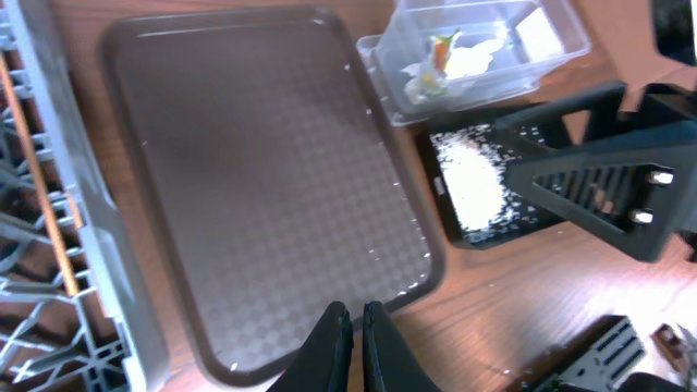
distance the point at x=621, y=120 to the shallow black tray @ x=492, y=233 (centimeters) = 30
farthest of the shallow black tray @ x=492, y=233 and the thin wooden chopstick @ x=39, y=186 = shallow black tray
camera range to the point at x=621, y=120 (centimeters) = 21
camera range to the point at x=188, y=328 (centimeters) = 33
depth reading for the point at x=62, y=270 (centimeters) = 29
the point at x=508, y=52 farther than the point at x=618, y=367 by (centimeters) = 12
